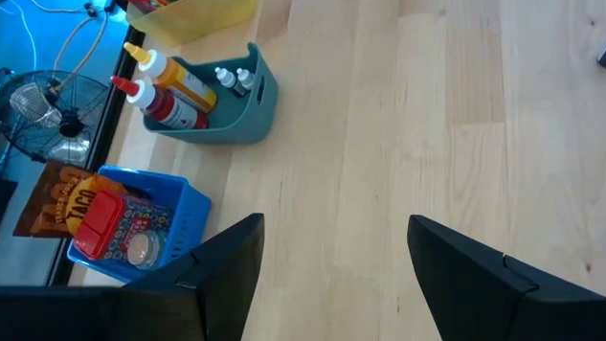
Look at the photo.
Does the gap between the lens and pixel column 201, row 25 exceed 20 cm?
yes
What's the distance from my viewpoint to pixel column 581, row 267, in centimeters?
21 cm
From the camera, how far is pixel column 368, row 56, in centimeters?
34 cm
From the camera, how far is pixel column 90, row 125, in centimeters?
158 cm
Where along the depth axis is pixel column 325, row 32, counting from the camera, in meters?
0.37 m
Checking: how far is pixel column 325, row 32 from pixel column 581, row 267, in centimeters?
33 cm
